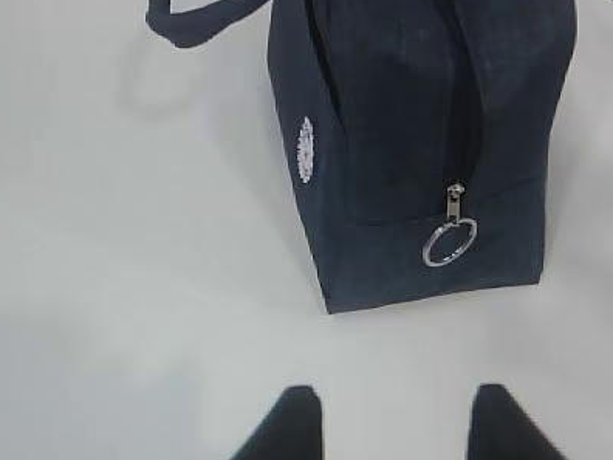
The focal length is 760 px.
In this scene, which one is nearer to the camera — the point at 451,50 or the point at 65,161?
the point at 451,50

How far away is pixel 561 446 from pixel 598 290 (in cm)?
9.5

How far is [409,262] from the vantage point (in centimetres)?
38.7

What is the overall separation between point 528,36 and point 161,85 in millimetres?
302

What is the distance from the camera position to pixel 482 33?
0.296m

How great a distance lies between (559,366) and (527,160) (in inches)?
4.61

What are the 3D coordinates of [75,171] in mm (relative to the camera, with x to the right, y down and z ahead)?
(-143, -37, 494)

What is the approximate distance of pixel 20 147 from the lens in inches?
20.03

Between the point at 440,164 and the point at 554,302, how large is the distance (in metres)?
0.131

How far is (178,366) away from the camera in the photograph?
408 mm

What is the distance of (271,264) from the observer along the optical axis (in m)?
0.441

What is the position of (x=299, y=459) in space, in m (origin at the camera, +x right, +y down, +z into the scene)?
(-0.001, 0.028, 0.095)

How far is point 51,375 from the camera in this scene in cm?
41.1

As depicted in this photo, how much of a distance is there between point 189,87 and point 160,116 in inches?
1.24

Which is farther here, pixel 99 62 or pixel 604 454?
pixel 99 62

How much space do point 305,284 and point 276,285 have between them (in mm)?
17

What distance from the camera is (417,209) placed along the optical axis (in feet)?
1.160

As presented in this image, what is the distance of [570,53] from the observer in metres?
0.307

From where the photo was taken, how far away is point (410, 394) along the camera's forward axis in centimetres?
38.7

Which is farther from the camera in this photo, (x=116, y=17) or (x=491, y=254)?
(x=116, y=17)

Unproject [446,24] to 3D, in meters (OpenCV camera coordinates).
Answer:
(0.055, -0.081, 0.297)
